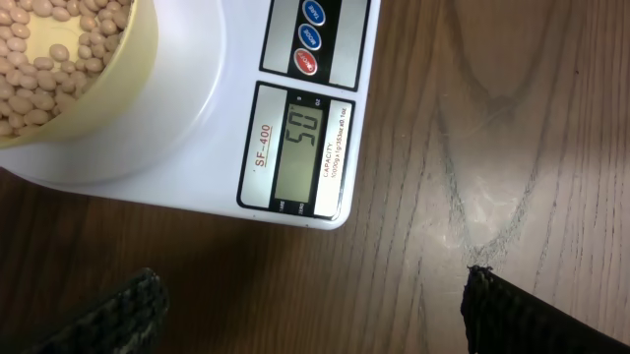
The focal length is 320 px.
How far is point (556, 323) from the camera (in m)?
0.07
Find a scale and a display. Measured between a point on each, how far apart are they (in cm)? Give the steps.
Scale: at (232, 142), depth ≈ 16.7 cm
Display: at (300, 143), depth ≈ 17.5 cm
Difference in the image plane ≈ 3.5 cm
Depth difference = 17.5 - 16.7 = 0.8 cm
Straight-line distance = √(difference in the image plane² + depth difference²) = √(3.5² + 0.8²) = 3.6 cm
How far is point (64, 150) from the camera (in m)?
0.14
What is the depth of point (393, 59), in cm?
20.4
